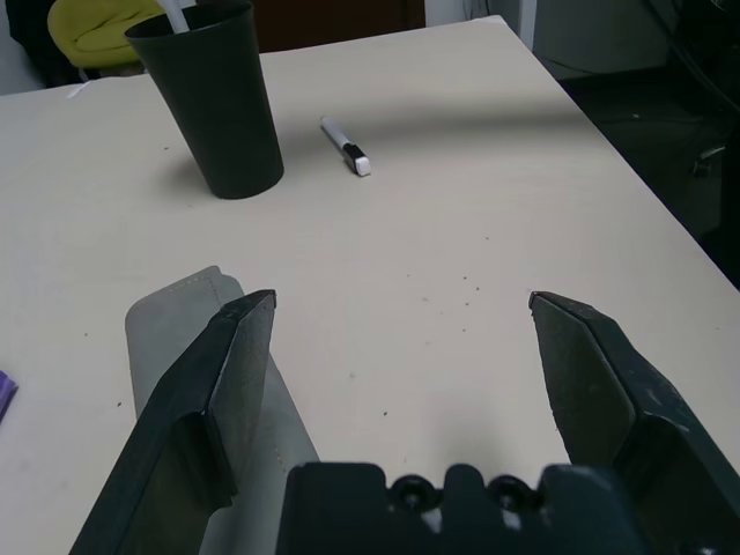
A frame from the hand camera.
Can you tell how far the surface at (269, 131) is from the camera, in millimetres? approx. 330 mm
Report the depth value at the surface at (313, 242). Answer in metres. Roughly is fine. approx. 0.29 m
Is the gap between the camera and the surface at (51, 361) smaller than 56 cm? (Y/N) Y
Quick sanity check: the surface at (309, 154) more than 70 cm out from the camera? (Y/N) N
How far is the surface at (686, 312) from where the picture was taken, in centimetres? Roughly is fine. approx. 21 cm
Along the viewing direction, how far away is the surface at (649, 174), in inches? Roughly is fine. approx. 62 in
